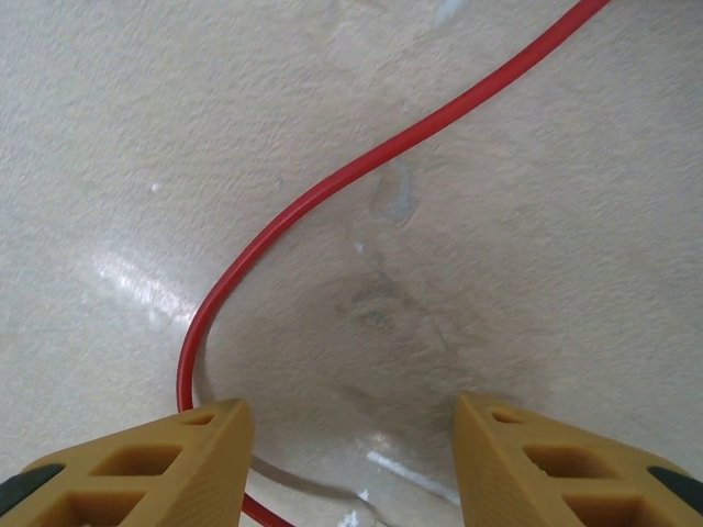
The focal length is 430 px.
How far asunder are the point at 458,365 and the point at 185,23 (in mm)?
87

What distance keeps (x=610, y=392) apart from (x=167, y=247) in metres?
0.098

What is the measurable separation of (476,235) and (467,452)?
43 mm

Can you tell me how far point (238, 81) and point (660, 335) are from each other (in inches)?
3.84

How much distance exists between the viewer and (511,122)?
80 mm

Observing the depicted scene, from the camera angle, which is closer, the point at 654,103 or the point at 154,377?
the point at 654,103

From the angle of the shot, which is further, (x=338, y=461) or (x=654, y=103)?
(x=338, y=461)

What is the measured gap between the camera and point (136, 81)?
0.085 m

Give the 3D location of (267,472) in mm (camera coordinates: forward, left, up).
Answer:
(101, 19, -50)

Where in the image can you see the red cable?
(330, 181)

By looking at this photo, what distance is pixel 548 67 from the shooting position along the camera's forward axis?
0.256 feet

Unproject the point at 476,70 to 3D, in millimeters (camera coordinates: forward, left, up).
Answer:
(79, -23, 35)

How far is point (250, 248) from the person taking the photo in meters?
0.089

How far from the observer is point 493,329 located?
3.50 inches

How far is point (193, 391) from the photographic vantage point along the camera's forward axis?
0.321ft

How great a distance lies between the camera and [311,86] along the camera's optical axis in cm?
8.2

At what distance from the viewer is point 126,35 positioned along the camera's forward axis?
0.083 metres
